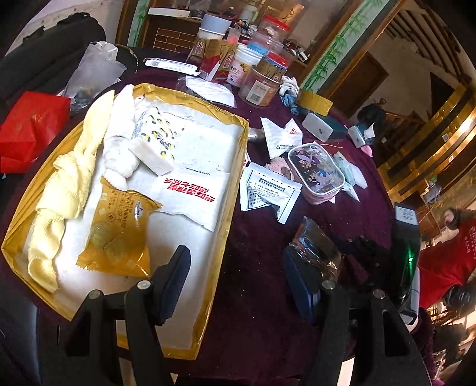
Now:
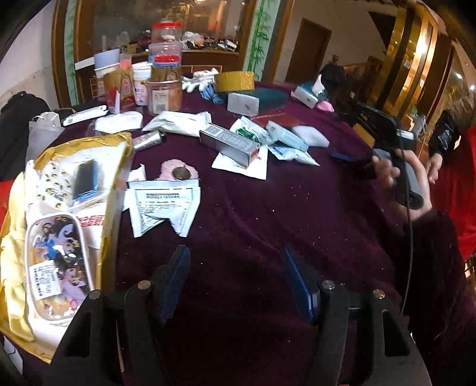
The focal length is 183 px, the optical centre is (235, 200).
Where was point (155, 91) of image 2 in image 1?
[258, 82]
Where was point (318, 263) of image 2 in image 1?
[347, 270]
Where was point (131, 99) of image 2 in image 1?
[225, 74]
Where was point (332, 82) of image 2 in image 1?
[371, 122]
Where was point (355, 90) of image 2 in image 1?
[388, 137]
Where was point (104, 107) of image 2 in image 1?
[195, 67]
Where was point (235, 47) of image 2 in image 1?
[306, 58]
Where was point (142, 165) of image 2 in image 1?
hidden
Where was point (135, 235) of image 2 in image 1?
[242, 209]
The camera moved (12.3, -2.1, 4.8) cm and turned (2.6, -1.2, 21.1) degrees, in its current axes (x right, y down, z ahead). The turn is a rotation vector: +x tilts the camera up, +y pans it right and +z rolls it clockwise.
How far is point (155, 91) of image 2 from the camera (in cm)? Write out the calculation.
Same point in image 1: (258, 82)
Lens distortion: too large to triangulate
Depth ≈ 29.0 cm
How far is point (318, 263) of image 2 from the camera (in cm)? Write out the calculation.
Same point in image 1: (347, 270)
Lens distortion: too large to triangulate
Depth ≈ 18.5 cm
